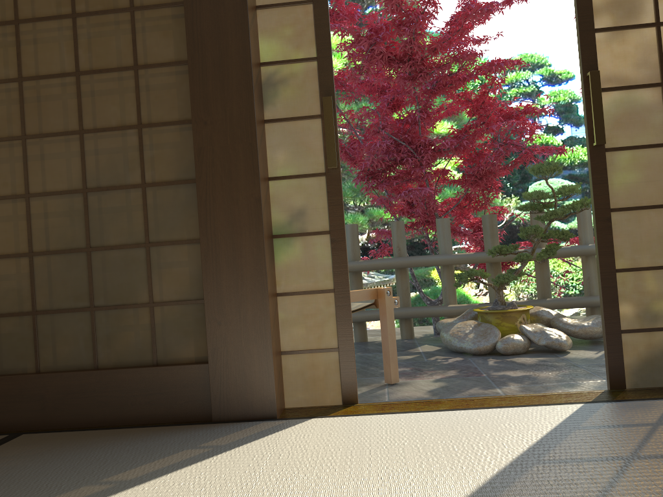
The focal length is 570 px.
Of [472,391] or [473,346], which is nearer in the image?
[472,391]

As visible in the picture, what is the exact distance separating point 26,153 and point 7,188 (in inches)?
6.8

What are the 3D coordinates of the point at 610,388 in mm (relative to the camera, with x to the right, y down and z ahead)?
(1135, 571, 2339)

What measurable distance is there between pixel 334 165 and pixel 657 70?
1.38 meters

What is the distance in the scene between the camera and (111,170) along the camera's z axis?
2.42 meters

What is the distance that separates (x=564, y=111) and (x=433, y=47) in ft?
14.2

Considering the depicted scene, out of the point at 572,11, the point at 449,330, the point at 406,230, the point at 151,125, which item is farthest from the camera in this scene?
the point at 572,11

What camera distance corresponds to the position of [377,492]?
145cm

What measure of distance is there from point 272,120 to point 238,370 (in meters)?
1.06

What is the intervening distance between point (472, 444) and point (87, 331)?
1.62 metres

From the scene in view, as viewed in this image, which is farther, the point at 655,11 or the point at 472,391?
the point at 472,391

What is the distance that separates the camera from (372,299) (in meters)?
3.20

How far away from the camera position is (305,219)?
2.46 metres

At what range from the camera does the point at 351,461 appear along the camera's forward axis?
1.70 m

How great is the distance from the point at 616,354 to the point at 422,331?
3.88 m

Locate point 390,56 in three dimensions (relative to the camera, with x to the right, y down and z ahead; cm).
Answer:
(51, -166, 496)

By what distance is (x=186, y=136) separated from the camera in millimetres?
2396

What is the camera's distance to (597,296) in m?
4.78

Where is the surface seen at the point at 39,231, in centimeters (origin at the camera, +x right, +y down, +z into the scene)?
(-124, -7, 243)

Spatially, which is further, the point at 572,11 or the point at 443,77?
the point at 572,11

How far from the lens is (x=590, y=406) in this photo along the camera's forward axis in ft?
6.84

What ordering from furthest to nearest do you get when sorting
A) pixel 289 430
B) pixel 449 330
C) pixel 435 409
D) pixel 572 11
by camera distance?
pixel 572 11
pixel 449 330
pixel 435 409
pixel 289 430

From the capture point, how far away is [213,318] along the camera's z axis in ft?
7.47
